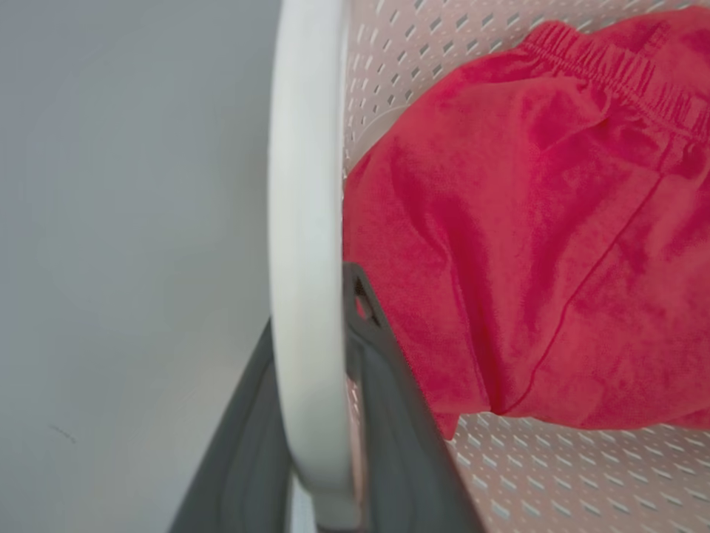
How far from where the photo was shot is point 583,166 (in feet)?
0.513

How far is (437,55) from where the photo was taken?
6.31 inches

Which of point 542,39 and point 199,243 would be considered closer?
point 542,39

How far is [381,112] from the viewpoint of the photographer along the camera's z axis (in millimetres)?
169

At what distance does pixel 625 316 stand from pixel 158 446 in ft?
0.797

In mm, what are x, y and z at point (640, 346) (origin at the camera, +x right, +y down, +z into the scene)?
(115, 32, 156)

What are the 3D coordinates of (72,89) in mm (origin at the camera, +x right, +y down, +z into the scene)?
(-168, -106, 192)

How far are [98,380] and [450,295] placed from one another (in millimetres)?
199

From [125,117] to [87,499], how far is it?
0.227 m

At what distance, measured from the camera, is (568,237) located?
15.7 cm

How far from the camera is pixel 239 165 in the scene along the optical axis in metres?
0.206

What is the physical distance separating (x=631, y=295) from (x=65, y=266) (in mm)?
283

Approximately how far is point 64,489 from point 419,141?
271mm

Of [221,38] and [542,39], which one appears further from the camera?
[221,38]

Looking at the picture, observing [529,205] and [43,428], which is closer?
[529,205]

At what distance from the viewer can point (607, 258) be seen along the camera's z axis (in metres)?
0.157

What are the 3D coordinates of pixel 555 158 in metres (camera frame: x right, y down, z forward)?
(0.084, -0.045, 0.158)

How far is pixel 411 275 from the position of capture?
0.491ft

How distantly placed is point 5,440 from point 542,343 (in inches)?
11.44

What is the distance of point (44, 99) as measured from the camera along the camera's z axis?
0.190 m

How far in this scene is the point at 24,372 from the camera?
18.8cm
